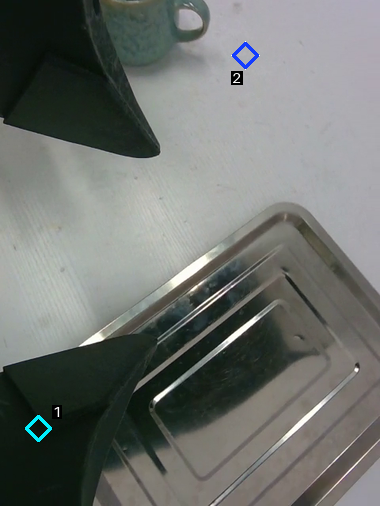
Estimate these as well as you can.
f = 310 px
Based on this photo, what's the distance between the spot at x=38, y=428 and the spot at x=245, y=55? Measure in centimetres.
46.5 cm or so.
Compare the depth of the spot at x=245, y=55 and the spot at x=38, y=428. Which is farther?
My answer is the spot at x=245, y=55.
